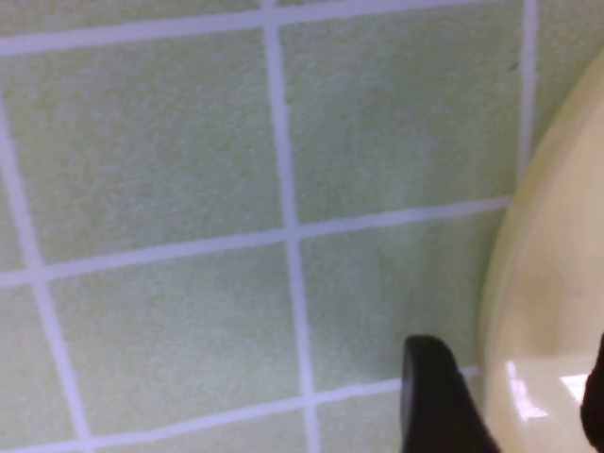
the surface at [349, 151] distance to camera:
11.7 cm
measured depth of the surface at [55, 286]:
11.6 cm
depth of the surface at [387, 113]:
11.6 cm
